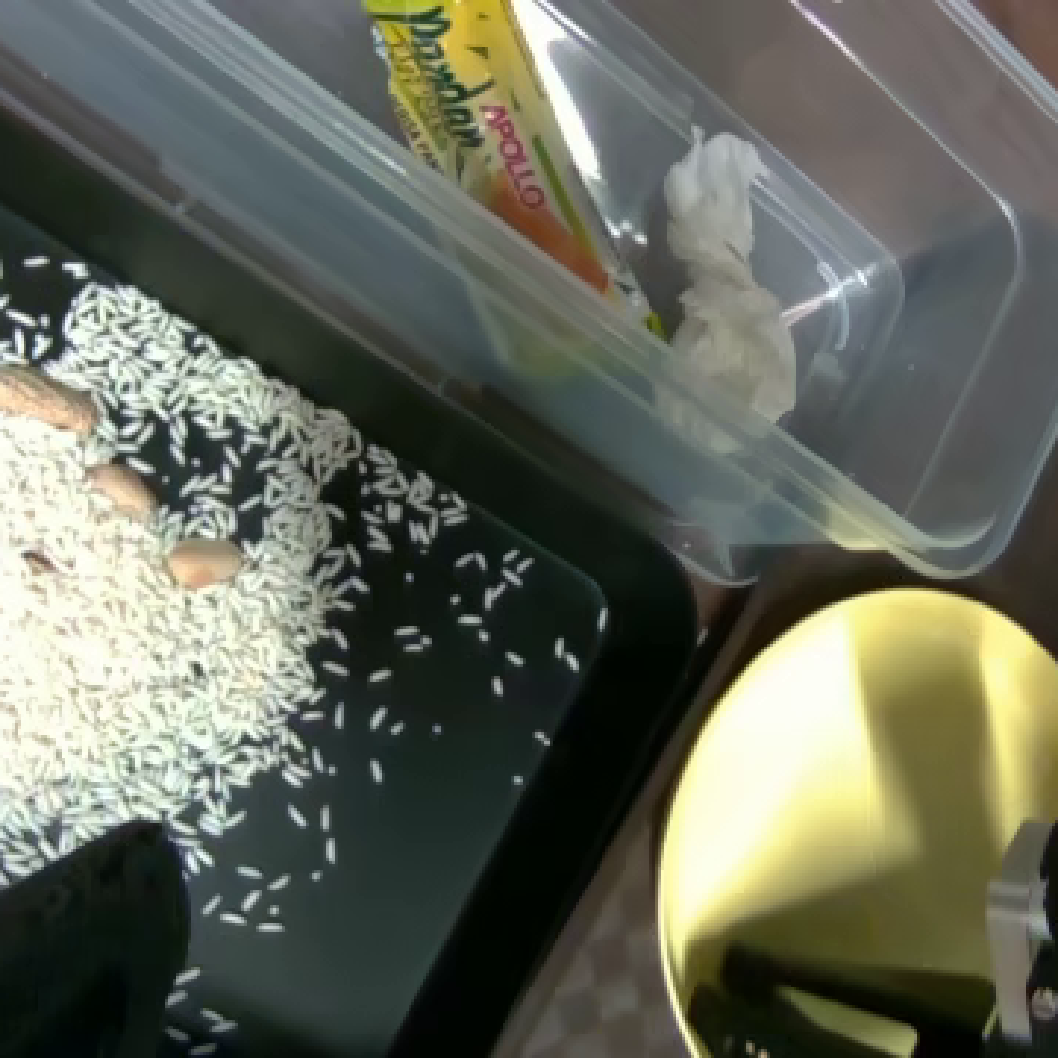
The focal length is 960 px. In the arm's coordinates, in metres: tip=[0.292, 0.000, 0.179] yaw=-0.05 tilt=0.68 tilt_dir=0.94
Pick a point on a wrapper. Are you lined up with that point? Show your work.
Wrapper: at (486, 119)
Going straight down, the gripper lands at: (330, 709)
Error right in the picture ≈ 0.035 m
Error up in the picture ≈ 0.173 m
Picture right, in the arm's axes = (cos(yaw), sin(yaw)) = (cos(-0.05), sin(-0.05)) = (0.999, -0.050)
Picture up, in the arm's axes = (-sin(yaw), cos(yaw)) = (0.050, 0.999)
Move = error right * picture right + error up * picture up = 0.035 * (0.999, -0.050) + 0.173 * (0.050, 0.999) = (0.044, 0.171) m
New position = tip + move = (0.292, 0.000) + (0.044, 0.171) = (0.336, 0.171) m
Length of the move = sqrt(0.044^2 + 0.171^2) = 0.177 m
Lined up (within 0.02 m)? 0.177 >= 0.02, so no
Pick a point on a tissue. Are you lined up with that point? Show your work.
Tissue: at (736, 280)
Going straight down, the gripper lands at: (330, 709)
Error right in the picture ≈ 0.111 m
Error up in the picture ≈ 0.131 m
Picture right, in the arm's axes = (cos(yaw), sin(yaw)) = (cos(-0.05), sin(-0.05)) = (0.999, -0.050)
Picture up, in the arm's axes = (-sin(yaw), cos(yaw)) = (0.050, 0.999)
Move = error right * picture right + error up * picture up = 0.111 * (0.999, -0.050) + 0.131 * (0.050, 0.999) = (0.117, 0.125) m
New position = tip + move = (0.292, 0.000) + (0.117, 0.125) = (0.409, 0.125) m
Length of the move = sqrt(0.117^2 + 0.125^2) = 0.171 m
Lined up (within 0.02 m)? 0.171 >= 0.02, so no
